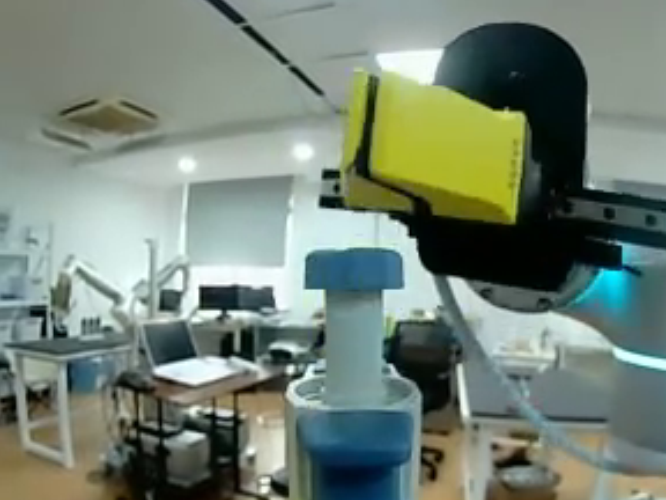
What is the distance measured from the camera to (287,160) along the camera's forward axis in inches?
207.24

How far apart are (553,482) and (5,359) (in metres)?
4.116

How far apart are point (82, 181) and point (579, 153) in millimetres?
5751

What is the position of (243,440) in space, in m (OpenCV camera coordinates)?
(-0.567, 1.178, 2.867)

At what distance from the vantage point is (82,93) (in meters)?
3.292

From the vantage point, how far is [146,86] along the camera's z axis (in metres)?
3.349

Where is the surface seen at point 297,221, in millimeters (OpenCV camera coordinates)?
(-424, -347, 5842)

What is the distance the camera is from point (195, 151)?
15.769 ft

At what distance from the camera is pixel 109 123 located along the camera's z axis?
13.177 feet

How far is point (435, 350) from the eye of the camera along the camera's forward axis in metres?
3.266

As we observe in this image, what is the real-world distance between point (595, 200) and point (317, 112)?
4084 millimetres

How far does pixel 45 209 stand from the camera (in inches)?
179.59

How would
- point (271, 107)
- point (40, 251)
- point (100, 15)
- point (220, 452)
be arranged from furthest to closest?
point (40, 251), point (271, 107), point (220, 452), point (100, 15)

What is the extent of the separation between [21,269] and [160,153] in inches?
72.57

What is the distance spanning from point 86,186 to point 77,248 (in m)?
0.727

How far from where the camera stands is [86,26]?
7.698 feet

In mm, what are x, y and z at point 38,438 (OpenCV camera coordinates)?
(-2222, 1302, 2978)

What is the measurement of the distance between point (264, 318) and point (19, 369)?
3.120 metres

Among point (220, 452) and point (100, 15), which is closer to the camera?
point (100, 15)

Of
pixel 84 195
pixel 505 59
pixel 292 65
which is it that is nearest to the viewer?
pixel 505 59

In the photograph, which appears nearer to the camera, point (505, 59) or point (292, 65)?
point (505, 59)

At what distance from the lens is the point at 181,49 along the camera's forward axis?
9.217 feet

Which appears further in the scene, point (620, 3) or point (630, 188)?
point (630, 188)
